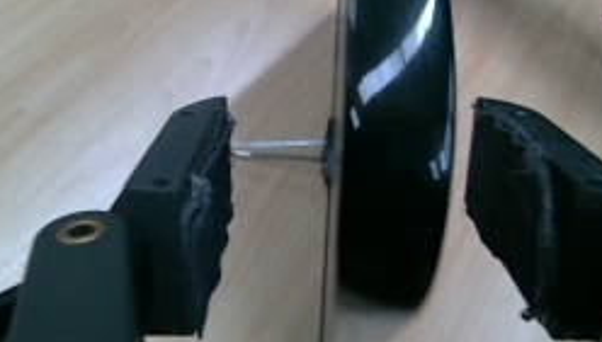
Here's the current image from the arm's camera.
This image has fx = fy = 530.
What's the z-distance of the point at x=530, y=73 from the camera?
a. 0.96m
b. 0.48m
b
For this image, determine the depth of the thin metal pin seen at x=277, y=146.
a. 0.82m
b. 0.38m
b
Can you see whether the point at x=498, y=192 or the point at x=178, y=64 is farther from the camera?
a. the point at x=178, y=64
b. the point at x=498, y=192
a
